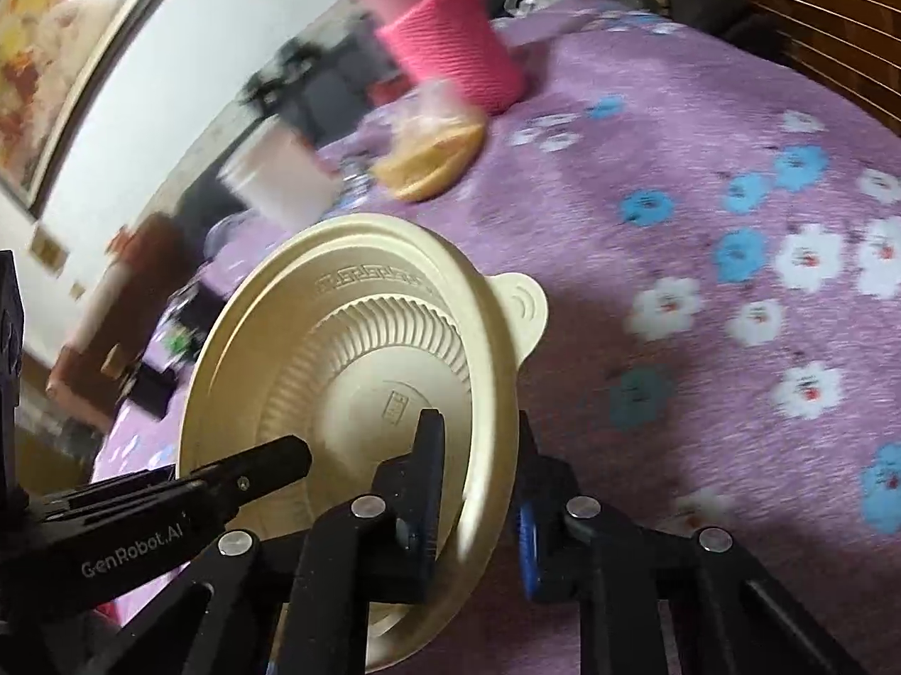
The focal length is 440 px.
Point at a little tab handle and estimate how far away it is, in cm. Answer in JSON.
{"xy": [521, 307], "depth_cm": 9.9}
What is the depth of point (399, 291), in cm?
15.5
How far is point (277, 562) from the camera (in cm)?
6.4
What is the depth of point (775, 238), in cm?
12.3
